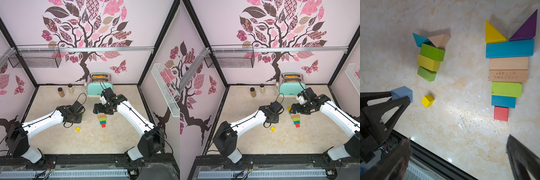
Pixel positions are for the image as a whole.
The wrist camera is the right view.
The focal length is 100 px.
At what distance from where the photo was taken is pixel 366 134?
16.6 cm

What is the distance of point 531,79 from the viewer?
0.654 ft

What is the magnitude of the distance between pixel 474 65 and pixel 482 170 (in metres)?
0.279

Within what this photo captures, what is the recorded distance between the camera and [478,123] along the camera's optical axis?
0.273 meters

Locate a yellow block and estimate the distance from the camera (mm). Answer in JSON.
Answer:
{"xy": [429, 62], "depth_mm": 283}

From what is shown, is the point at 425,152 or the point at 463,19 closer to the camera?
the point at 463,19

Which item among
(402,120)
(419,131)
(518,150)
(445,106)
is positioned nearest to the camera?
(518,150)

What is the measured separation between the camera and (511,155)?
0.089m

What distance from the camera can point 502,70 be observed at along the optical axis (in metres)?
0.211

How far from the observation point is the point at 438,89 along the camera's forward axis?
1.046ft

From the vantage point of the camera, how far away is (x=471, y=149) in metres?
0.296

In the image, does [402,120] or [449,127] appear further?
[402,120]

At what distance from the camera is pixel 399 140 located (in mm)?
453

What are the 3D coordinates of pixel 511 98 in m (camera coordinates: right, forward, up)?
(0.137, 0.213, -0.017)

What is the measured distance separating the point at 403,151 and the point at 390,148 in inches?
19.27

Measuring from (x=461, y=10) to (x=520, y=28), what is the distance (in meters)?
0.150

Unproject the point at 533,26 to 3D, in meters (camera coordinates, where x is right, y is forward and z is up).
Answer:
(0.149, 0.164, 0.105)

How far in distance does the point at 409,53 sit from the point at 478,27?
238 millimetres
